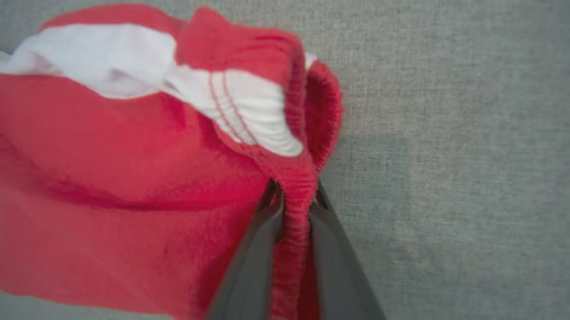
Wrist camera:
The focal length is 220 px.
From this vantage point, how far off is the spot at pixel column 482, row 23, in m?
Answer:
0.085m
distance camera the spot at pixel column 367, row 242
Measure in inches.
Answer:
3.8in
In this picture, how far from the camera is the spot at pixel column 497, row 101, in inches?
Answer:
3.3in
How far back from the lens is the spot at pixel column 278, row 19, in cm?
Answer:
10.2cm
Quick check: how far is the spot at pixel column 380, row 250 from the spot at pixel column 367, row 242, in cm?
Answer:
0.7cm
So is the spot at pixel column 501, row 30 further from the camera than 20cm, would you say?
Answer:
no
